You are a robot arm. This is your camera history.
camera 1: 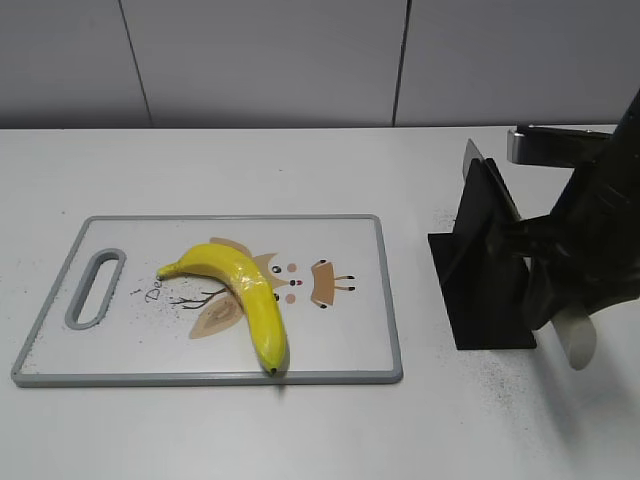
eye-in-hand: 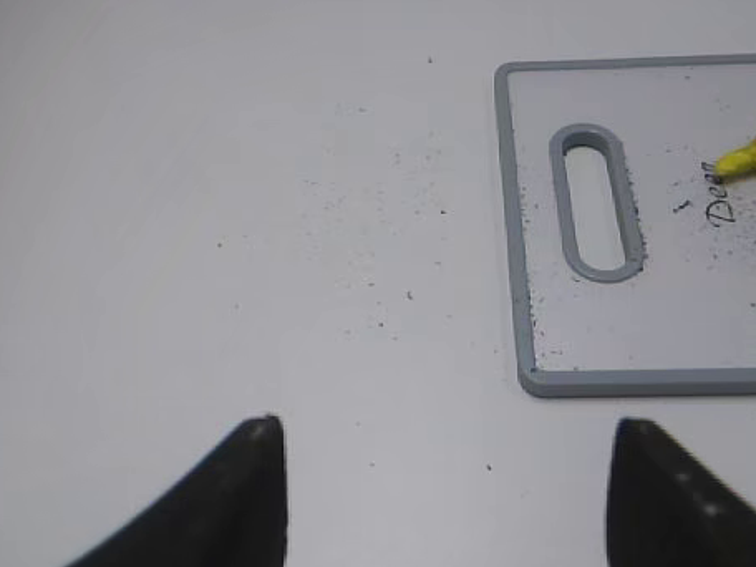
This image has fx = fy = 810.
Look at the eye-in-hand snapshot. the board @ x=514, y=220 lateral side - Right
